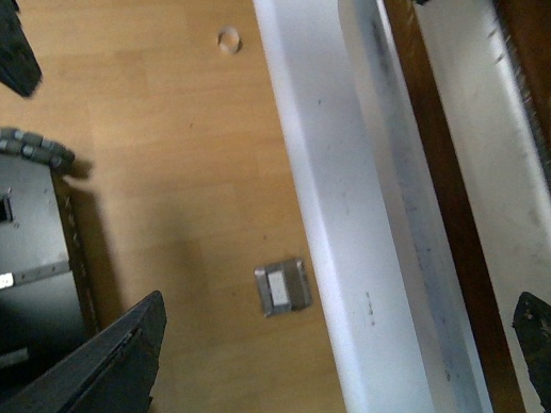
How much distance separates the camera from the spot at pixel [67, 148]? (in millimetres) Answer in JSON.
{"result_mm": 966}
Please give distance of the spot at pixel [159, 205] from the small grey plate at [281, 286]. (in millimetres) Answer in JSON.
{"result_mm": 333}
Can you tell how far the small grey plate at [281, 286] is from the camera? (in millimetres) Answer in JSON.
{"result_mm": 964}
Depth reading at the spot at pixel [174, 330]? (in millimetres) Answer in JSON.
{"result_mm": 938}
Quick one: the spot at pixel [163, 75] or the spot at pixel [106, 382], which is farther out from the camera? Answer in JSON.
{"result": "spot at pixel [163, 75]"}
